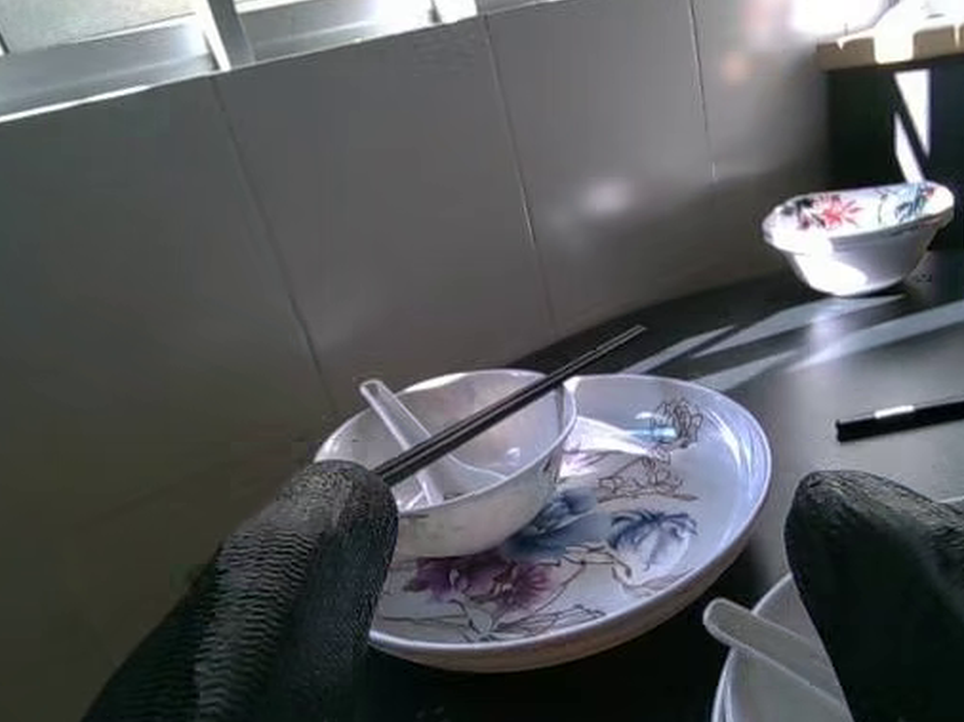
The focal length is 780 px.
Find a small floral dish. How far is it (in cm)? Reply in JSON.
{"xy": [854, 240], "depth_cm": 53.9}
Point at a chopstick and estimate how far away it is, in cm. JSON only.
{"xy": [402, 467], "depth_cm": 34.3}
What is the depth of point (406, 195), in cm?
54.3
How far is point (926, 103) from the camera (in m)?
0.67
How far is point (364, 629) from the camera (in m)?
0.09
